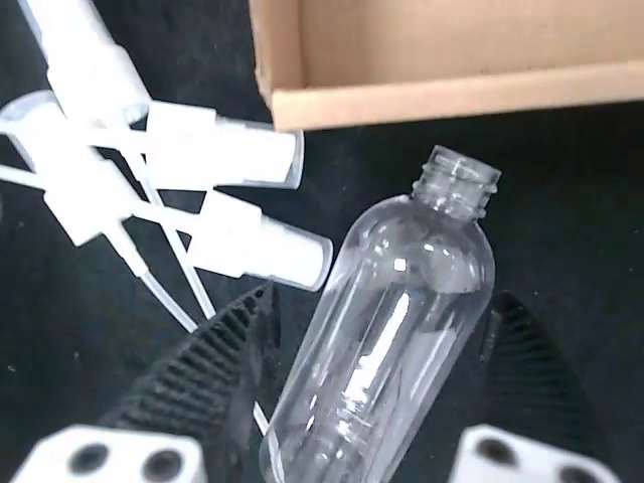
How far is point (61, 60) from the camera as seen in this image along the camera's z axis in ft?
0.397

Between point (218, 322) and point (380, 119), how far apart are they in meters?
0.061

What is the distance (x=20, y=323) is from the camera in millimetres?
166

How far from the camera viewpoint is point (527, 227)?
14.1 cm

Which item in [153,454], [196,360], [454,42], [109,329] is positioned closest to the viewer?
[153,454]

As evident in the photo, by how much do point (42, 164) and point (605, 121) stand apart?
162 mm

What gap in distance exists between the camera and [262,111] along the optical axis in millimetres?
135

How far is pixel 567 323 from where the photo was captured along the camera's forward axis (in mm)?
151

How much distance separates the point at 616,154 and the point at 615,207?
1.6 centimetres

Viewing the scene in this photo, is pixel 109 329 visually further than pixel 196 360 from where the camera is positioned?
Yes

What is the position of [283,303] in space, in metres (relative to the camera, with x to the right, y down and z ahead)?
(-0.011, 0.023, 0.155)

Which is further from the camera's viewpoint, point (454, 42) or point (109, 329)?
point (109, 329)

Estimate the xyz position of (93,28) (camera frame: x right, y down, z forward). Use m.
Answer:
(-0.059, -0.055, 0.121)

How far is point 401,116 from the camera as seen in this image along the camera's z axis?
0.313 feet

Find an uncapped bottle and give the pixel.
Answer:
(391,343)

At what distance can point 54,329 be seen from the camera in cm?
16.5

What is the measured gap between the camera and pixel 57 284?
0.523ft
